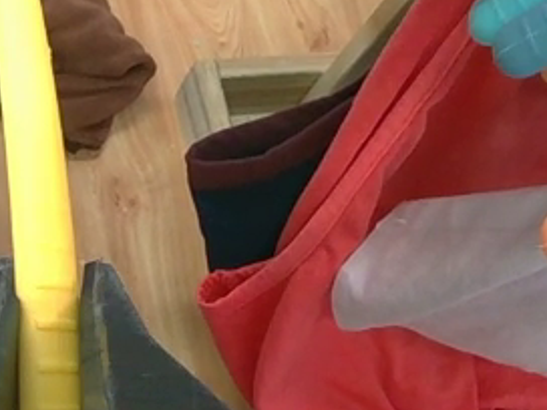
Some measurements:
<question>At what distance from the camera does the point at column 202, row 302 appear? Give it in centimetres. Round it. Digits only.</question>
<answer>45</answer>
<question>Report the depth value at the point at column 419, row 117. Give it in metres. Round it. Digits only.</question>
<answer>0.34</answer>
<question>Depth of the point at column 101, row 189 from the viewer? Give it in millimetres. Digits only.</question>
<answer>595</answer>
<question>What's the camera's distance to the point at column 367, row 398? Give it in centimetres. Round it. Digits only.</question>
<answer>54</answer>
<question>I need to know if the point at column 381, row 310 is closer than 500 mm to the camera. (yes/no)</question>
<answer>yes</answer>
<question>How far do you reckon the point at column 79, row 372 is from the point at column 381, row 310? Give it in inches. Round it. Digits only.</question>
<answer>11</answer>
